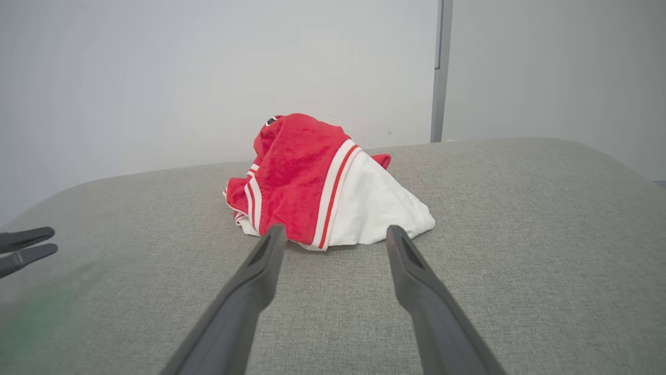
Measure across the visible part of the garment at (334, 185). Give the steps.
Physical size: about 11.7 cm
Endpoints: (319, 250), (347, 135)
Size in the image = sqrt((347 - 319)^2 + (250 - 135)^2) = 118 px
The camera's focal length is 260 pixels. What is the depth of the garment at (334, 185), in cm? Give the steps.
Distance from the camera = focal length * physical size / size in the image = 260 * 11.7 / 118 = 25.8 cm
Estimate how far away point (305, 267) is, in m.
0.23
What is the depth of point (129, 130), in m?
0.67
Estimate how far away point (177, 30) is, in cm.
55.3
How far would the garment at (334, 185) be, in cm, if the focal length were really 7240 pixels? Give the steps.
Distance from the camera = focal length * physical size / size in the image = 7240 * 11.7 / 118 = 717.9 cm
